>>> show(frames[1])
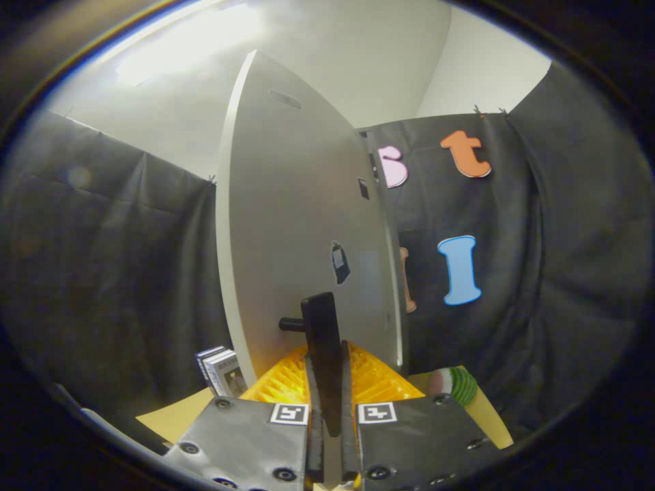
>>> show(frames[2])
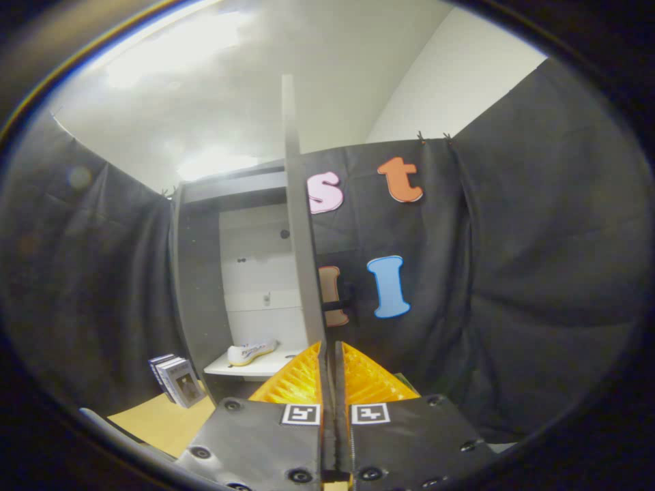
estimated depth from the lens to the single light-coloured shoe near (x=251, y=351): 22.4 inches.
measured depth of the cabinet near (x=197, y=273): 24.0 inches.
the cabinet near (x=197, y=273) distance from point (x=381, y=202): 32.3 inches.
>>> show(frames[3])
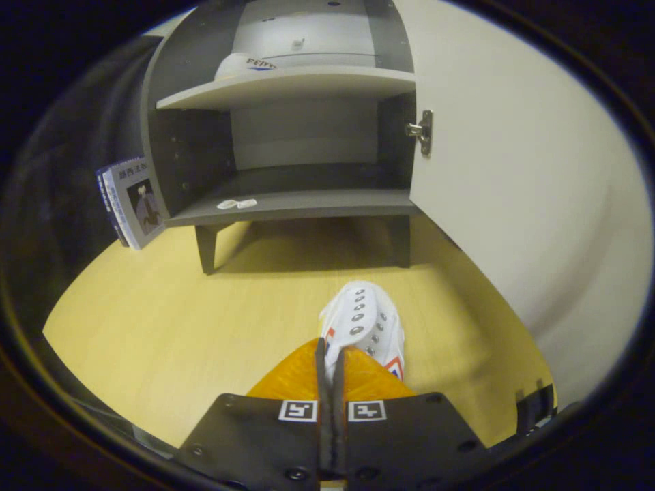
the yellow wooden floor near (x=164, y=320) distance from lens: 10.4 inches.
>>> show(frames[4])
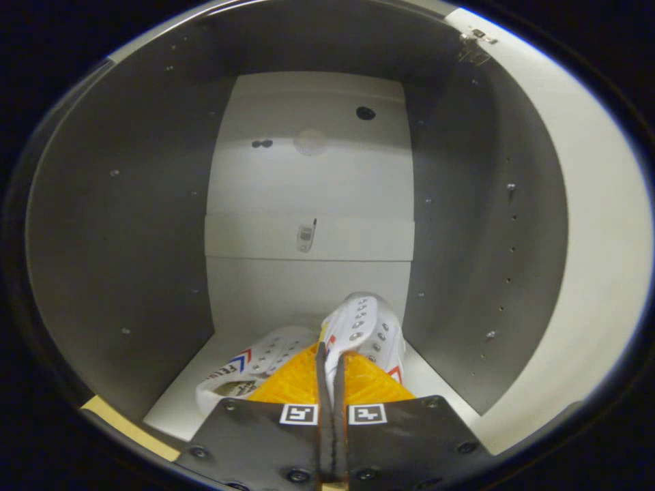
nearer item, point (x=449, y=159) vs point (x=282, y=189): Point (x=449, y=159).
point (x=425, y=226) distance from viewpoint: 12.6 inches.
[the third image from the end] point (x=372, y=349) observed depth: 36.4 inches.
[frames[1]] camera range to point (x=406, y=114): 82.8 inches.
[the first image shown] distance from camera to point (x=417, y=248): 33.8 inches.
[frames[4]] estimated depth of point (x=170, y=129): 7.1 inches.
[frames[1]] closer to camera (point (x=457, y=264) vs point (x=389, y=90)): Point (x=457, y=264).
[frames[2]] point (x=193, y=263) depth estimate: 23.5 inches.
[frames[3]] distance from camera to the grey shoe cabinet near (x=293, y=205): 10.9 inches.
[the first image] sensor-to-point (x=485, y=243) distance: 28.1 inches.
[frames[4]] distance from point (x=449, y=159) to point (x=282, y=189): 9.8 inches.
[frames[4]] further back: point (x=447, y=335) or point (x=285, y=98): Point (x=285, y=98).
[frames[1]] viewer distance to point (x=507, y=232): 25.9 inches.
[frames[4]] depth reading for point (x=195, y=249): 11.4 inches.
